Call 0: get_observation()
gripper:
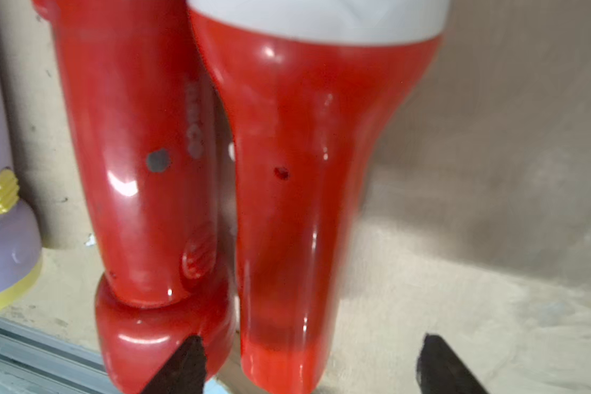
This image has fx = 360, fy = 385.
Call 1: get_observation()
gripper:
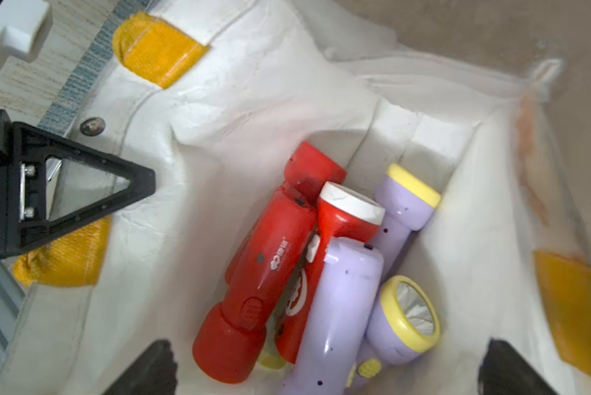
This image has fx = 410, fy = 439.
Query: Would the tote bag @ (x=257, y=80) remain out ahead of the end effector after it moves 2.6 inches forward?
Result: yes
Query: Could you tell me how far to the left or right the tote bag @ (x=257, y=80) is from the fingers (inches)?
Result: 1.8 inches left
